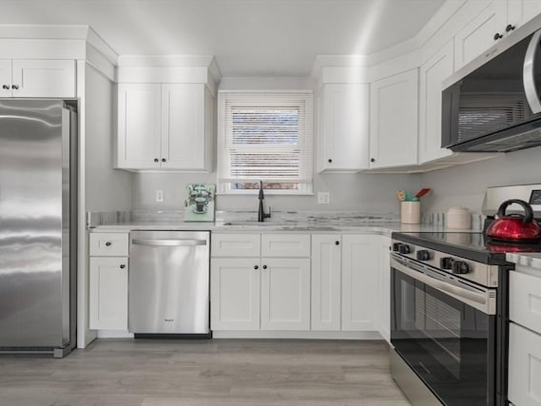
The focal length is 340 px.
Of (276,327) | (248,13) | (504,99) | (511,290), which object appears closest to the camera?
(511,290)

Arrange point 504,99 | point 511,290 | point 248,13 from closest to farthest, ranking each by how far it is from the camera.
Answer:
point 511,290 < point 504,99 < point 248,13

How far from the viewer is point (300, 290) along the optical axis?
2.72 metres

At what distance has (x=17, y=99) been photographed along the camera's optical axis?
2.47m

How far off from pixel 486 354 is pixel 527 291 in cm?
28

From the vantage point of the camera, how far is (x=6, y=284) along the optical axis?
2.41 meters

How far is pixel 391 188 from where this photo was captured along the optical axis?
11.0ft

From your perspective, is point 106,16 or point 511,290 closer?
point 511,290

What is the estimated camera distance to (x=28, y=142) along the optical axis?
2.40 meters

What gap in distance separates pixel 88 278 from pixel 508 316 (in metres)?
2.70

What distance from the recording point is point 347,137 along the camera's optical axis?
2.98m

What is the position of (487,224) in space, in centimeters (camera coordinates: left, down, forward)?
(-133, 13, 212)

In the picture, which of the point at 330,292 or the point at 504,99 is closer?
the point at 504,99

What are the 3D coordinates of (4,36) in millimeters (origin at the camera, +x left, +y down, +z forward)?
(1968, -1230, 2514)

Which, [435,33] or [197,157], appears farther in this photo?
[197,157]

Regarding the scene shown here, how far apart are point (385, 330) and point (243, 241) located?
1.23 m

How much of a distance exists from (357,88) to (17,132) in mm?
2639

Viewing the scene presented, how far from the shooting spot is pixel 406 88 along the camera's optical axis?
2.70 metres

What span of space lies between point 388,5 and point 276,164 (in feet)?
5.46

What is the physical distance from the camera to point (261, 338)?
9.15 feet

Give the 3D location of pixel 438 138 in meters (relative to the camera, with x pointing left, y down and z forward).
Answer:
(-1.14, -0.44, 2.33)

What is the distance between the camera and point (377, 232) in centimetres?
267

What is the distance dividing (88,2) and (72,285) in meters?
1.97
